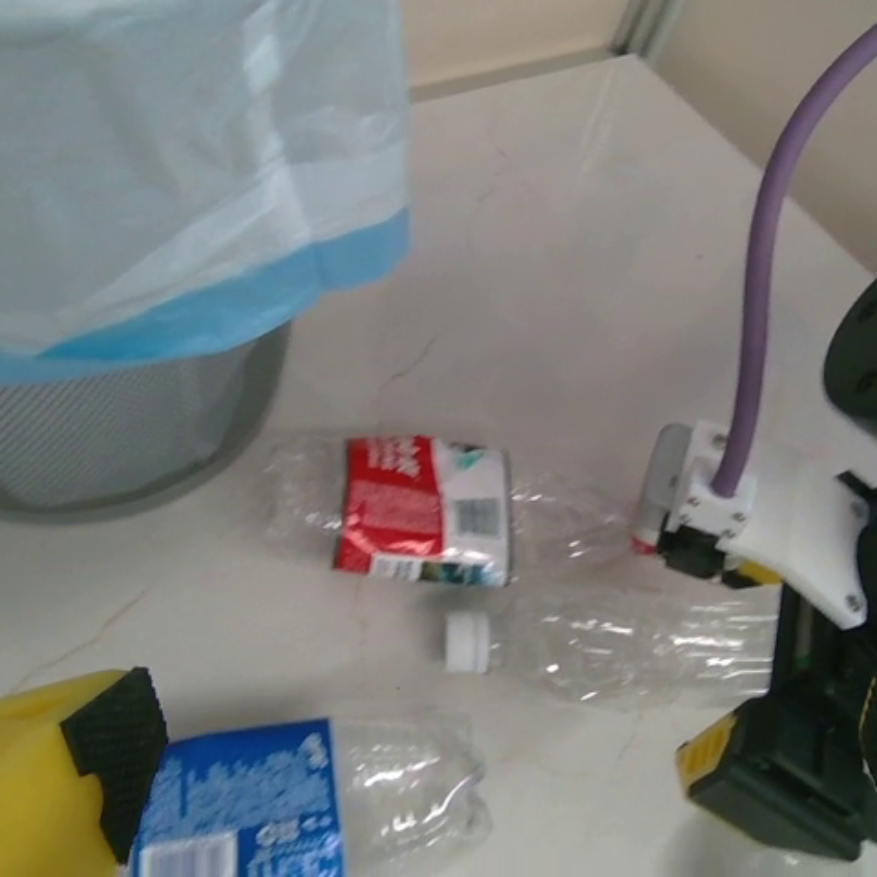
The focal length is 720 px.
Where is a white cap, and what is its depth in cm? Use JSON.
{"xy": [466, 642], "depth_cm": 34.7}
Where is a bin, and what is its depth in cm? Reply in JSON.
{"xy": [94, 412], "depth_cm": 30.4}
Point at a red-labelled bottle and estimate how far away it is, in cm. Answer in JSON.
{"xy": [421, 514], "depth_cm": 36.5}
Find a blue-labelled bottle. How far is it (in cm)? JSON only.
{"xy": [274, 803], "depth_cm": 28.3}
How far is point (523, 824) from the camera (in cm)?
34.1
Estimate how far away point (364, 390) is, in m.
0.45
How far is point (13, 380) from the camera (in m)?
0.22
